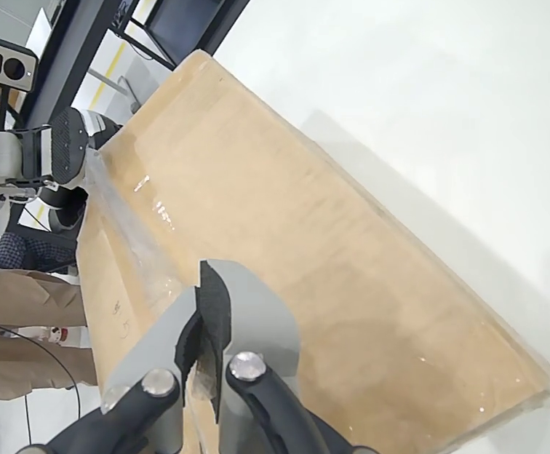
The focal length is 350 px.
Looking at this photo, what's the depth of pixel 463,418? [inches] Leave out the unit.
4.5

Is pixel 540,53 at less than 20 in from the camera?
Yes.

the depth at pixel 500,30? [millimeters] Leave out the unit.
318

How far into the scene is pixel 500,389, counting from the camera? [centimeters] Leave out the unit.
11.2

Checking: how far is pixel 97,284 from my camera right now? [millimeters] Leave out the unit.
288

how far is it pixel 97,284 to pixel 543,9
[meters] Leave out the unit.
0.427

